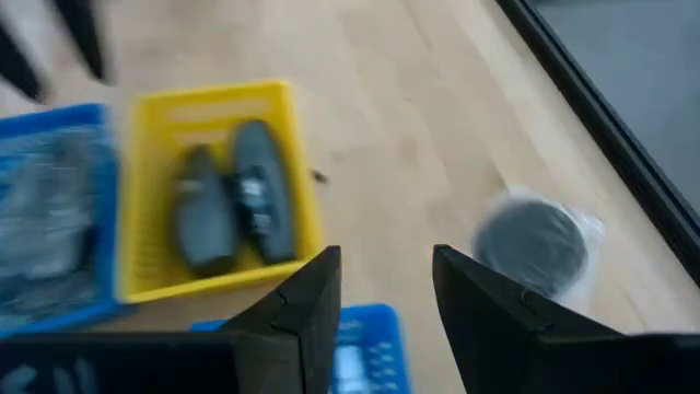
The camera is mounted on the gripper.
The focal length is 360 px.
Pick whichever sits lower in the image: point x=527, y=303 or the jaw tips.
Point x=527, y=303 is lower in the image.
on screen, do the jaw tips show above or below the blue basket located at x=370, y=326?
The jaw tips appear above the blue basket located at x=370, y=326 in the camera image.
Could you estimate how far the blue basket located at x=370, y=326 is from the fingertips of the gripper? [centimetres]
The blue basket located at x=370, y=326 is located 11.0cm from the end effector's fingertips.
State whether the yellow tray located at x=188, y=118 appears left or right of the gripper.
From the hand's current position, the yellow tray located at x=188, y=118 is to the left.
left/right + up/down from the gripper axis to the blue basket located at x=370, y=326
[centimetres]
The in-plane displacement from the gripper axis to the blue basket located at x=370, y=326 amounts to 0.1cm left and 8.5cm down.
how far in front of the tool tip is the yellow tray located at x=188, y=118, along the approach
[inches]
Depth-wise, along the approach, the yellow tray located at x=188, y=118 lies in front of the fingers by 7.2in.
